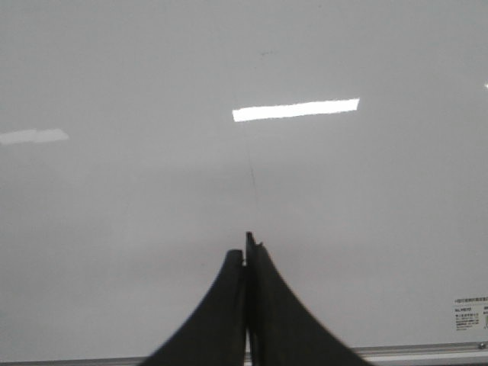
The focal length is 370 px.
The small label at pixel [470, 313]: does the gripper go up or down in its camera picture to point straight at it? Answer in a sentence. Aiming the end effector at the small label at pixel [470, 313] requires, in the camera image, a move down.
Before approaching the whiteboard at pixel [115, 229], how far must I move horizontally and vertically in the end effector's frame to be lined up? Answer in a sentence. The in-plane displacement from the gripper axis to the whiteboard at pixel [115, 229] amounts to 110 mm to the left and 84 mm down.
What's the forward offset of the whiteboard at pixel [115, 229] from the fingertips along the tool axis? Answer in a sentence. The forward distance from the fingertips along the gripper's pointing direction to the whiteboard at pixel [115, 229] is 182 mm.
